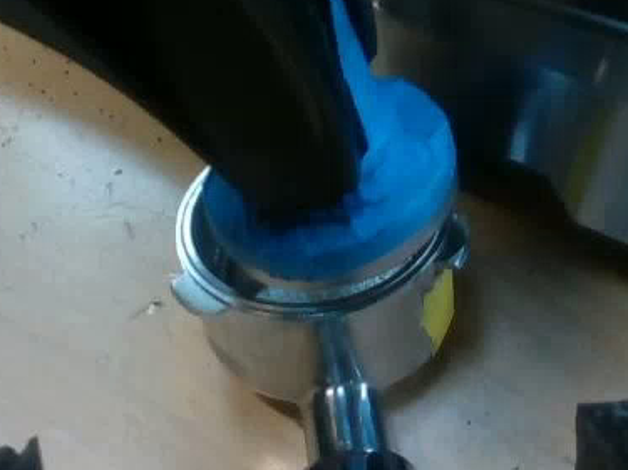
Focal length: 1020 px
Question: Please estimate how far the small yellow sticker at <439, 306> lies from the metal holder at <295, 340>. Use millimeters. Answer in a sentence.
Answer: The segment joining the small yellow sticker at <439, 306> and the metal holder at <295, 340> has a length of 32mm.

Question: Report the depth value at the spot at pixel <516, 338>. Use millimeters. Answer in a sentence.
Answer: The spot at pixel <516, 338> sits 240mm from the camera.

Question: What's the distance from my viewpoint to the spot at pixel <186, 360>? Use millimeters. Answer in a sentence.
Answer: The spot at pixel <186, 360> appears at a camera distance of 241mm.

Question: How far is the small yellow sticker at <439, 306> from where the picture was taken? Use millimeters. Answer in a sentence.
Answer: The z-distance from the camera to the small yellow sticker at <439, 306> is 214mm.

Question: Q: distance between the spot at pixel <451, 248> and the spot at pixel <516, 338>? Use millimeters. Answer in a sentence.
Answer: The distance from the spot at pixel <451, 248> to the spot at pixel <516, 338> is 43mm.

